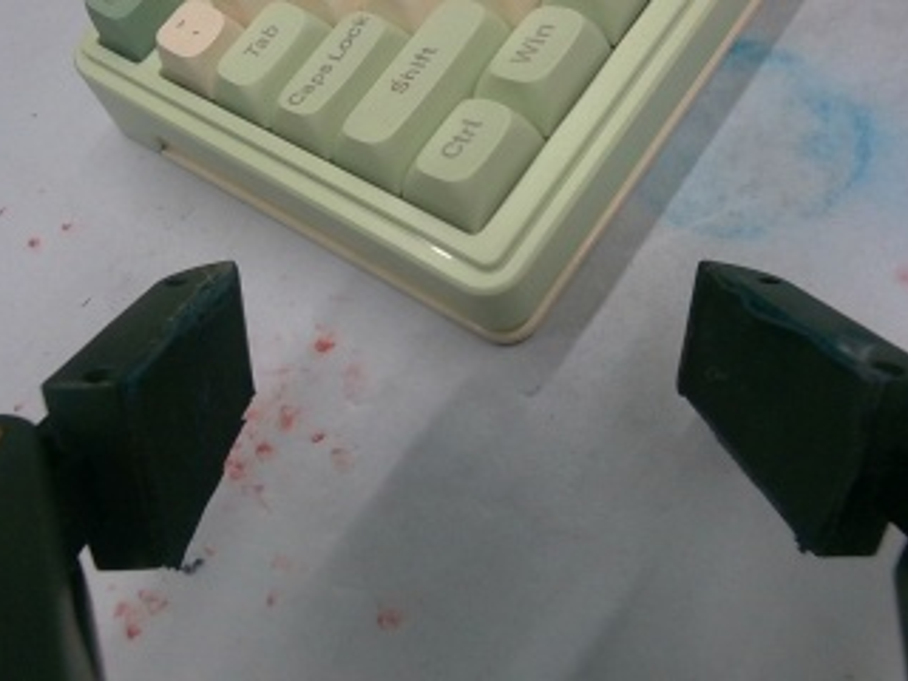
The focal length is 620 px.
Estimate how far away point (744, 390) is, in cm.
8.8
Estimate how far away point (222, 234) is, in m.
0.160
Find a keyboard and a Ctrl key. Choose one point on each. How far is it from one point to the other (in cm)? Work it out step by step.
Keyboard: pixel (441, 131), depth ≈ 11.3 cm
Ctrl key: pixel (478, 154), depth ≈ 10.8 cm
Gap across the image ≈ 0.9 cm
Depth gap = 11.3 - 10.8 = 0.5 cm
Distance = √(gap across the image² + depth gap²) = √(0.9² + 0.5²) = 1.0 cm
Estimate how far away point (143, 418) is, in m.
0.072
